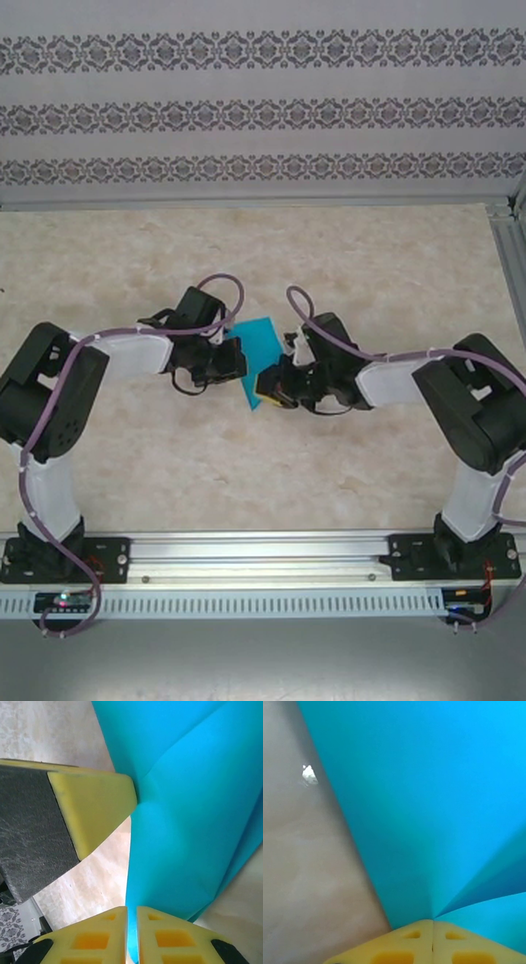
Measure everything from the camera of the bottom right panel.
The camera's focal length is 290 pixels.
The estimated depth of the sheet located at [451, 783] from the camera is 9cm.
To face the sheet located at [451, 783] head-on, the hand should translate 1cm to the right and 5cm up.
